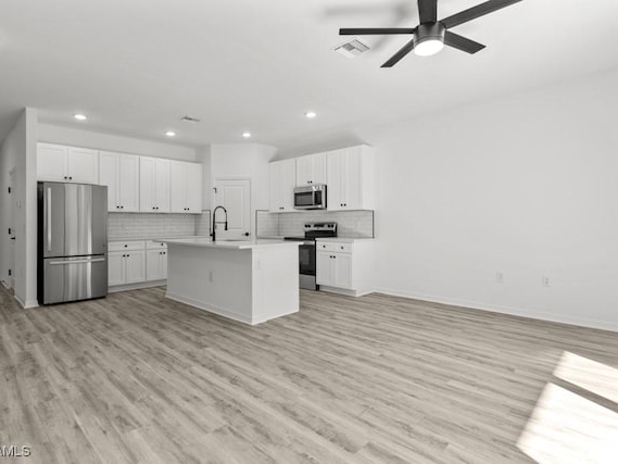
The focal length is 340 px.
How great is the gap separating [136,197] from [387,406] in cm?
575

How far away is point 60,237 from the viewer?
16.1 ft

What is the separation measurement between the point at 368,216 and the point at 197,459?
478 centimetres

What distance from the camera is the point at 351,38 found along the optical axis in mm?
3014

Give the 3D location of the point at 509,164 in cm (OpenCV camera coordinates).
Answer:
(259, -87, 448)

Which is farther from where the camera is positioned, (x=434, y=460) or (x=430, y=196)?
(x=430, y=196)

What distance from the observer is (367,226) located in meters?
5.97

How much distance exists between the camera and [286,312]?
4.37 metres

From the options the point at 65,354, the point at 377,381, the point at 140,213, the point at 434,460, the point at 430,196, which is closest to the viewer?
the point at 434,460

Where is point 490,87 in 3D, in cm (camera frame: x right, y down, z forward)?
(221, -176, 422)

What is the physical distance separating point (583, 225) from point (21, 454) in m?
5.23

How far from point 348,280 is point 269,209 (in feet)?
8.58

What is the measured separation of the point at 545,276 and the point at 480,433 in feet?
9.98

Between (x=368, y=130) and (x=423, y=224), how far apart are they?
1901mm

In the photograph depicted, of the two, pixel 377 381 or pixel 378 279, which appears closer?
pixel 377 381

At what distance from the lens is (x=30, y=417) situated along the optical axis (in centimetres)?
202

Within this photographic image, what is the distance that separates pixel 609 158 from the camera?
3797mm

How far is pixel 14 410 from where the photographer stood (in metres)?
2.10

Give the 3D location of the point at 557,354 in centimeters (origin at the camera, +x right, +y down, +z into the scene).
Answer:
(220, 108, 307)

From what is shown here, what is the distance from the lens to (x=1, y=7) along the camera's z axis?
254 cm

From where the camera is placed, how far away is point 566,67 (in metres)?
3.72

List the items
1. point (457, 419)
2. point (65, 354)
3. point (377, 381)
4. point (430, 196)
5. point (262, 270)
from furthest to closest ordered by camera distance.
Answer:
point (430, 196), point (262, 270), point (65, 354), point (377, 381), point (457, 419)

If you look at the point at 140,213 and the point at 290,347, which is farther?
the point at 140,213
